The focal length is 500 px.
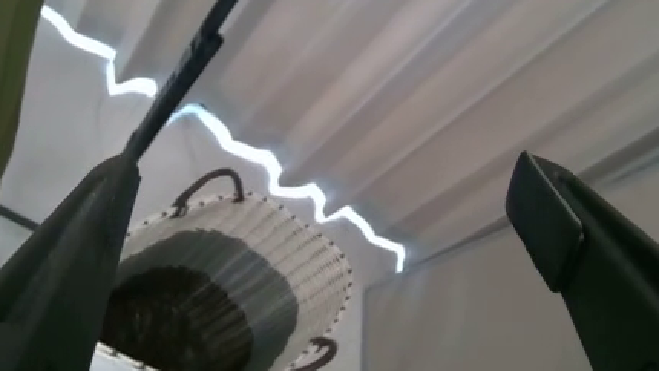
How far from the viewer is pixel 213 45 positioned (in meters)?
0.601

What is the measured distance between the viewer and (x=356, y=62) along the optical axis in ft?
4.482

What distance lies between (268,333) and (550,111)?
3.130 ft

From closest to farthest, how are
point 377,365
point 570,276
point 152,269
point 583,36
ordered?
point 570,276, point 152,269, point 583,36, point 377,365

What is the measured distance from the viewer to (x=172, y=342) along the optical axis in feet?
3.656

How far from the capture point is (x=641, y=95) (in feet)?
4.380

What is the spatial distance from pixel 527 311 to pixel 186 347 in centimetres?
80.2

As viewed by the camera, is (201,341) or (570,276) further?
(201,341)

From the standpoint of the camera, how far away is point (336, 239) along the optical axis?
1.697 meters

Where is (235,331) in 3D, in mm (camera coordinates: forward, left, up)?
(1122, 216, -334)

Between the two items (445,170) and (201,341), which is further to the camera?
(445,170)

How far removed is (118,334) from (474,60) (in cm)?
108.6

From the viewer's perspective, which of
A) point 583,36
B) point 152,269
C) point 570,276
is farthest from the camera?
point 583,36

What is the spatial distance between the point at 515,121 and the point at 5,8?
1297 mm

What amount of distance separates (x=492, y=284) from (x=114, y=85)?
1.193 m

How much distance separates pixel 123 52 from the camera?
139.1cm

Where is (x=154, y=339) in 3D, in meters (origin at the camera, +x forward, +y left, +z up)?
(1.092, 0.396, -0.348)

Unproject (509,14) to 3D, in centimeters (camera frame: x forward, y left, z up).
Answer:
(122.2, -42.9, 41.0)

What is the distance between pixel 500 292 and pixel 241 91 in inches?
35.74

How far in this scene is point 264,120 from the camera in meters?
1.542

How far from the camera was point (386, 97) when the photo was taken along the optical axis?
1.414 m

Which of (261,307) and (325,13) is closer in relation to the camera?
(261,307)

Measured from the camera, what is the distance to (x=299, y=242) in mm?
997
